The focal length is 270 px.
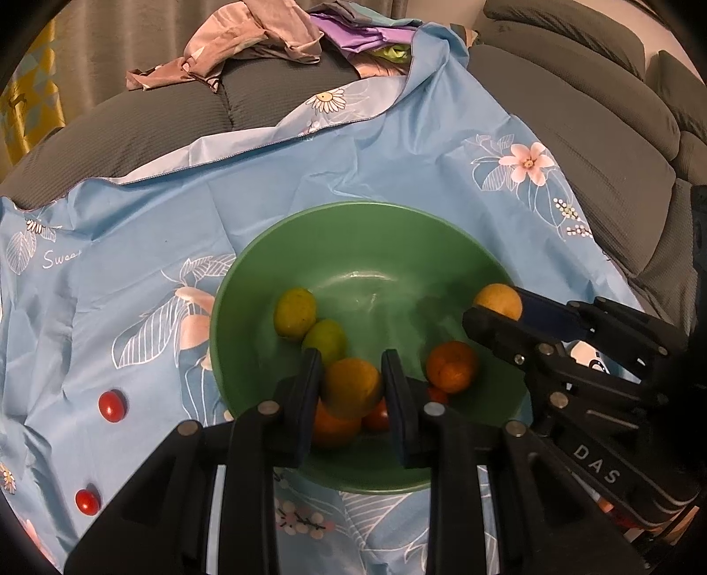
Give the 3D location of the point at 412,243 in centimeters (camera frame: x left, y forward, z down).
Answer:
(-5.1, 23.2, -4.0)

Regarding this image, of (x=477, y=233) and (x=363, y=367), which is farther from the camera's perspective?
(x=477, y=233)

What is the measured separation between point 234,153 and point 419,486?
472mm

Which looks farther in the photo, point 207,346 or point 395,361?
point 207,346

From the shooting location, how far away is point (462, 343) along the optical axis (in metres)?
0.193

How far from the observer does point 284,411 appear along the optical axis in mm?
76

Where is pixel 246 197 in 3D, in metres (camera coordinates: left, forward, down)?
(0.146, 0.332, -0.124)

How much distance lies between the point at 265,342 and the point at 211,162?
13.27 inches

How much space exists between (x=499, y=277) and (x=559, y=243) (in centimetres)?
26.7

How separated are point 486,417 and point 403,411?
107 millimetres

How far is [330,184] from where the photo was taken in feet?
1.139

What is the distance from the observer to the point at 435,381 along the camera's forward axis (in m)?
0.188

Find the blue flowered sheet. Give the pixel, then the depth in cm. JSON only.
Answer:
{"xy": [354, 164], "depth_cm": 37.6}

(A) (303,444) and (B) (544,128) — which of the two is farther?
(B) (544,128)

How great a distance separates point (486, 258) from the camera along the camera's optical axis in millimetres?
193

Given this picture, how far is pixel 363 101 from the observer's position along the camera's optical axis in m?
0.402

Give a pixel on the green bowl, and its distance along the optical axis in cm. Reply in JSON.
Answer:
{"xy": [248, 283], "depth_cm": 17.9}

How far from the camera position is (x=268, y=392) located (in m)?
0.179

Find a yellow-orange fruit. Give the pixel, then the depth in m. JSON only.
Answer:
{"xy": [352, 388], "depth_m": 0.099}

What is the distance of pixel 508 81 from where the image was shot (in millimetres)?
428
